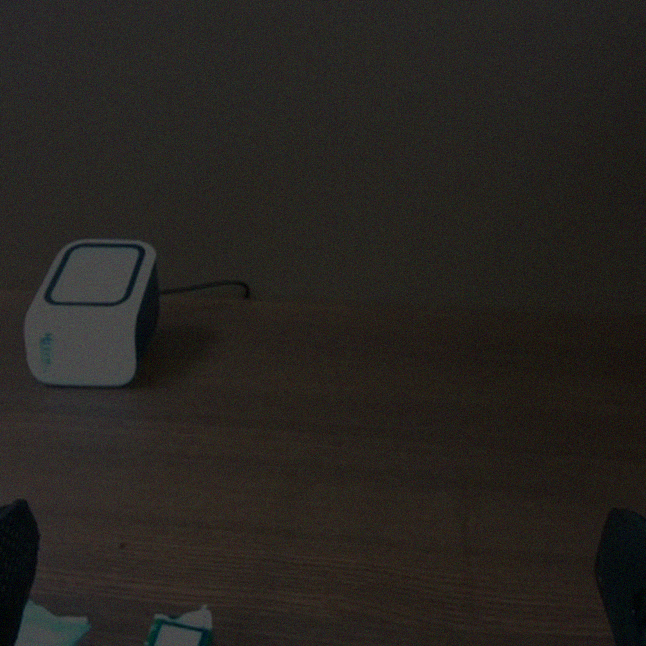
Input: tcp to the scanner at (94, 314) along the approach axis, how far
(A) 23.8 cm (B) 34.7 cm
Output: B
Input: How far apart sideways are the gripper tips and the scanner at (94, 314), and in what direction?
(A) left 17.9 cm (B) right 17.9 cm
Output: A
